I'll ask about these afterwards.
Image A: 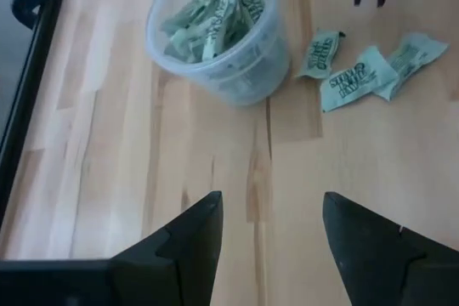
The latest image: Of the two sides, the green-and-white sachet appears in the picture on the right.
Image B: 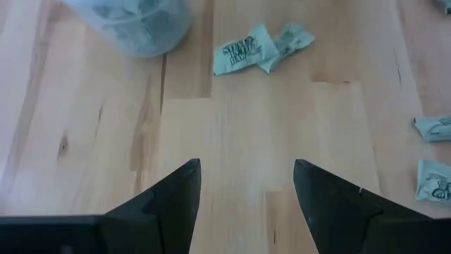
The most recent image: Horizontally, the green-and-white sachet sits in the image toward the right.
